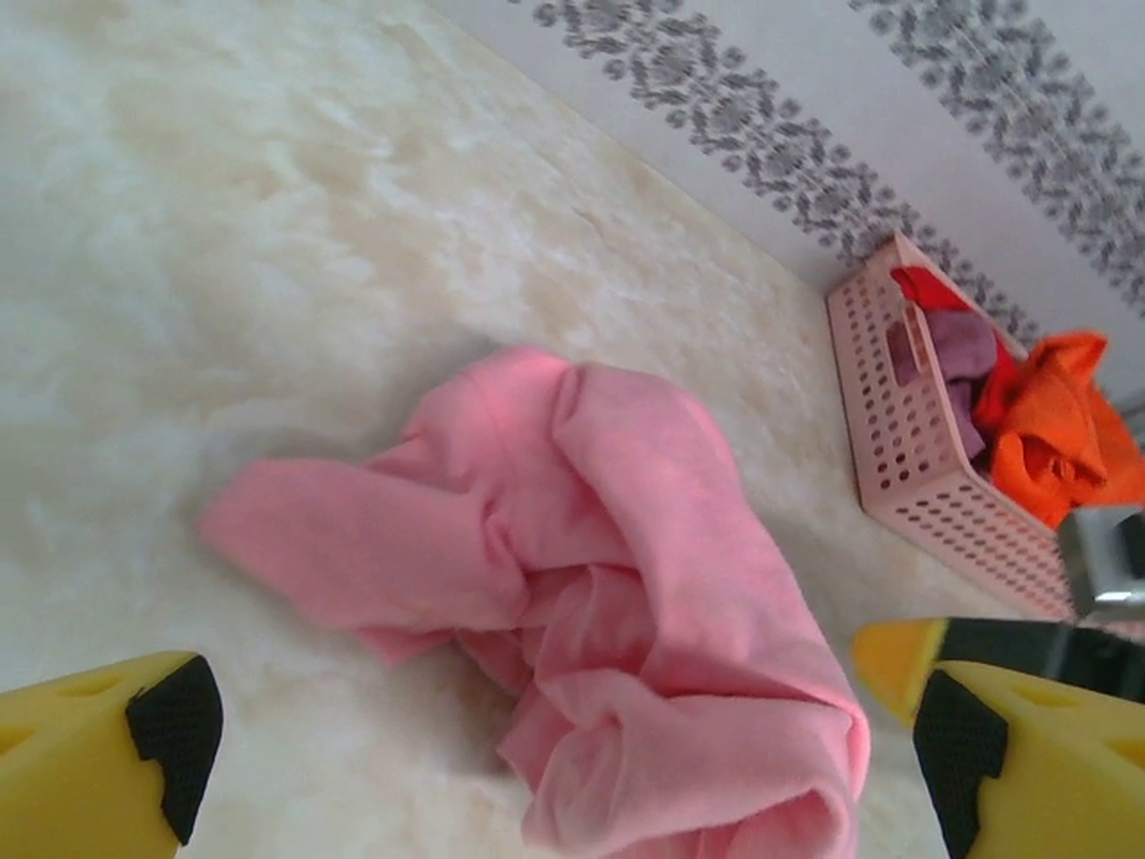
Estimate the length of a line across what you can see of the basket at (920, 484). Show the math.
Actual span ≈ 28.4 cm
Opposite edges: (875, 255), (978, 584)
Span in pixels = √((978 − 875)² + (584 − 255)²) = 345 px
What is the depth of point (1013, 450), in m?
0.495
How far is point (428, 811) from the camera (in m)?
0.230
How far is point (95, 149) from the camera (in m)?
0.268
